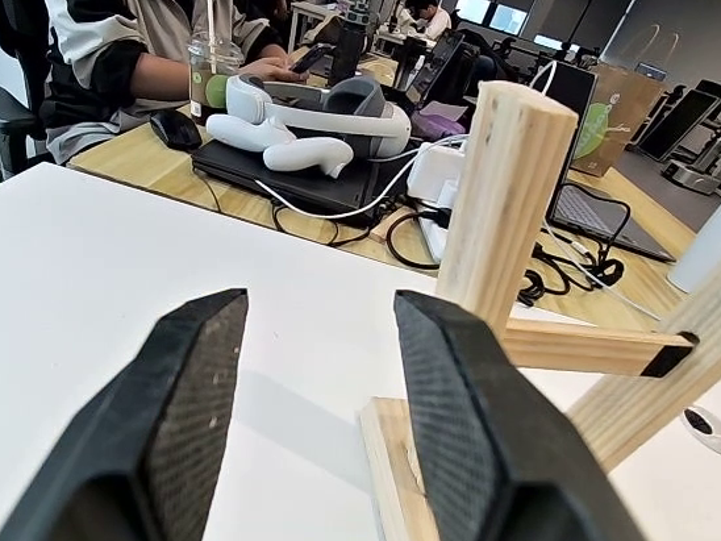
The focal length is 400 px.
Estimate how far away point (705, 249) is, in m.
0.619
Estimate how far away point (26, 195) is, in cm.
41.2
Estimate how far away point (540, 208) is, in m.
0.135
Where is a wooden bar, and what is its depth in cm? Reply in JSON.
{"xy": [522, 130], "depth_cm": 12.8}
